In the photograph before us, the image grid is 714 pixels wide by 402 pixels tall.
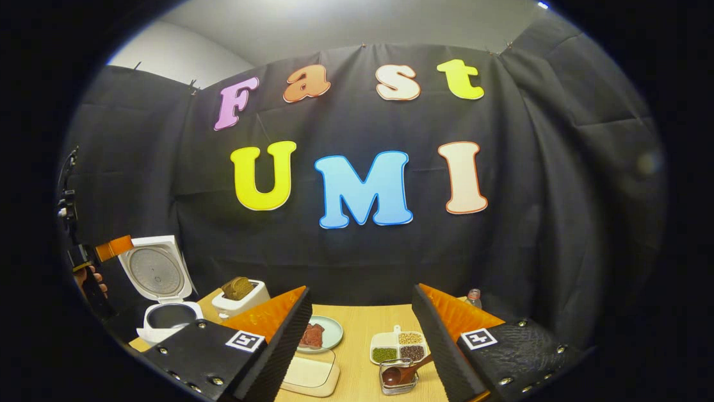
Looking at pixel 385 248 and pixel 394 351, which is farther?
pixel 385 248

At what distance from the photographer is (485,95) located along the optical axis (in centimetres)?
68.5

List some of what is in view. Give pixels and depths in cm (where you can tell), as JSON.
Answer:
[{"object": "small bottle", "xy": [474, 297], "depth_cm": 37.3}, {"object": "cooker", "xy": [164, 318]}, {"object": "white toaster", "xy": [255, 295], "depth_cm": 52.3}, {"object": "wooden table", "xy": [359, 390]}, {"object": "wooden spoon", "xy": [405, 371]}, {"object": "white lidded box", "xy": [308, 374]}]

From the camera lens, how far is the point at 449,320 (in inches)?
3.38

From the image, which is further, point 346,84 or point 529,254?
point 346,84

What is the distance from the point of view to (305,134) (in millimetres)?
755

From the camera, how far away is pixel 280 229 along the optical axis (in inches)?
29.72

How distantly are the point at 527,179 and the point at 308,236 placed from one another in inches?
35.50

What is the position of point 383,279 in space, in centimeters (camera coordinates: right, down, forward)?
(10.0, 33.1, 71.6)

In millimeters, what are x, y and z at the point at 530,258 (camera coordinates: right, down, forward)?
(675, 252, 559)

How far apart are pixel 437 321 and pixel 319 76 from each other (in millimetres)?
1005

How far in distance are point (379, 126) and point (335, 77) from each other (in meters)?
0.353

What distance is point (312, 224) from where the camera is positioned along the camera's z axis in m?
0.748

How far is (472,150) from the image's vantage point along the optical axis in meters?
0.685

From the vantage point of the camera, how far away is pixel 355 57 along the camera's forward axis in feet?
2.521

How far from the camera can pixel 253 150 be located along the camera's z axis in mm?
761

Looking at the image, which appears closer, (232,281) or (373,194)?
(232,281)

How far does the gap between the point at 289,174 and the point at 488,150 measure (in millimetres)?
790
